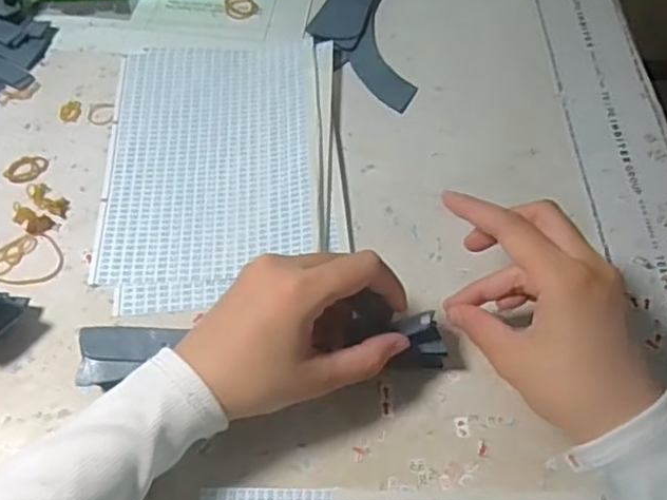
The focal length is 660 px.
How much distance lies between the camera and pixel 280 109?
47.8cm

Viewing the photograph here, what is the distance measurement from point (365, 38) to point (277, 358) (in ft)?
1.034

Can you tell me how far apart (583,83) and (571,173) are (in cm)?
8.7

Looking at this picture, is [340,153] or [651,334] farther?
[340,153]

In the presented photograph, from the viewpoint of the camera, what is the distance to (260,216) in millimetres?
434

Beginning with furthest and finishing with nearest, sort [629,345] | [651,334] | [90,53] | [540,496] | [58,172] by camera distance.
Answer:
[90,53], [58,172], [651,334], [540,496], [629,345]

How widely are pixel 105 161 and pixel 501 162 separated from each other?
27.8 centimetres

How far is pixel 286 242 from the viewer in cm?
41.9

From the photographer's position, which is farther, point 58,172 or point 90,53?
point 90,53

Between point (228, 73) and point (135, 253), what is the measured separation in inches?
6.58

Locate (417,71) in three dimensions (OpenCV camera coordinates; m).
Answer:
(0.065, -0.138, 0.513)

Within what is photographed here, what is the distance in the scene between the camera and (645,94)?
1.603ft

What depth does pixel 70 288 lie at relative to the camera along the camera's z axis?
1.332 ft

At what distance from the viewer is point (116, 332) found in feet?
1.169

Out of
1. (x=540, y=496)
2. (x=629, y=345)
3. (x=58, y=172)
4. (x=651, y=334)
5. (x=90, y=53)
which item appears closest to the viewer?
(x=629, y=345)

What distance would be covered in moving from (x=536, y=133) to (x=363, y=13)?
17.4cm

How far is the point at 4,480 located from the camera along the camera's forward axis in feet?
0.933

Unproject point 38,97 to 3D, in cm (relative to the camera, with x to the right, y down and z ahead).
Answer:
(-22.4, -11.5, 49.4)

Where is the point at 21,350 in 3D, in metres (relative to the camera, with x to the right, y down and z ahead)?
(-0.182, 0.059, 0.378)

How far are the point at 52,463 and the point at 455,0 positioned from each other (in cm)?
46.2

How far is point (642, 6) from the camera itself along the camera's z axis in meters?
2.086

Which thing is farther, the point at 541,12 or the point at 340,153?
the point at 541,12

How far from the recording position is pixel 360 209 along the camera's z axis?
1.451 ft
